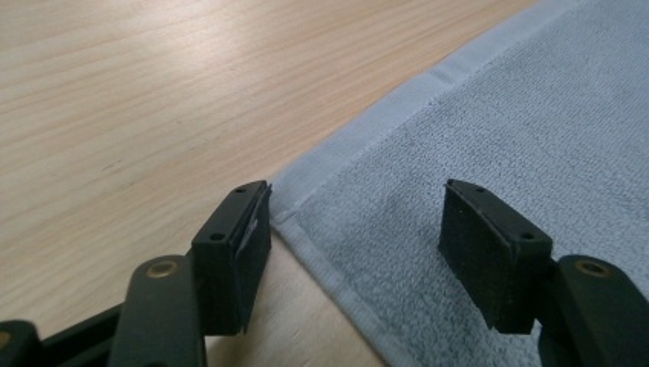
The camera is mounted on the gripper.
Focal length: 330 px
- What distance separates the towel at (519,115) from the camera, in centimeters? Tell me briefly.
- From where the picture was taken, the towel at (519,115) is about 16.5 cm away.
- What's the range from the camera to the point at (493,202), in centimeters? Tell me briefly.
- In this image, the depth of the point at (493,202) is roughly 8.4 cm.
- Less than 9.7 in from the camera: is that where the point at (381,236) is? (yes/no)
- Yes
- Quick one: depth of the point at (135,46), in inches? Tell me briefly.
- The distance between the lens and the point at (135,46) is 6.0 in.
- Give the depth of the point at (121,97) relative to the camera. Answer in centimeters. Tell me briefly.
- Along the camera's viewing axis, the point at (121,97) is 13.7 cm out.
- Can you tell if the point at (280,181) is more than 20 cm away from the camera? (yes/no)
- No
